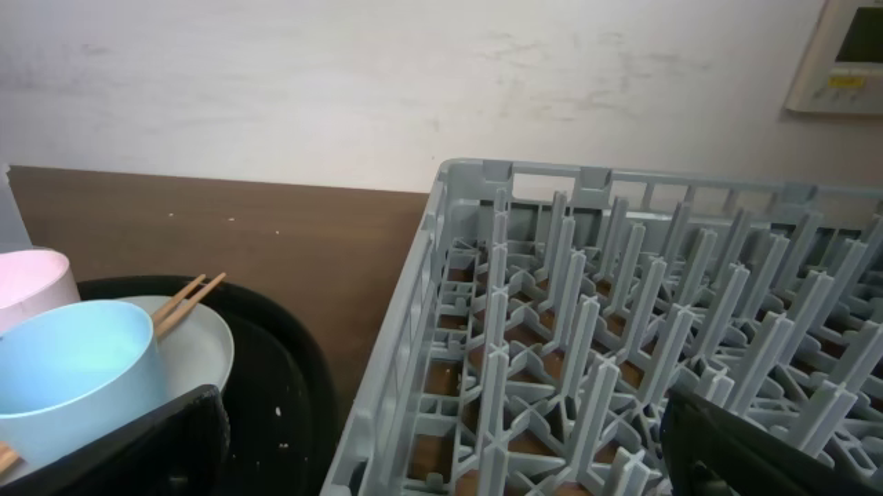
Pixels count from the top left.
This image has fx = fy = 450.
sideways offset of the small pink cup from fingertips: Left: 25 cm.
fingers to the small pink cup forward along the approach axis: 17 cm.
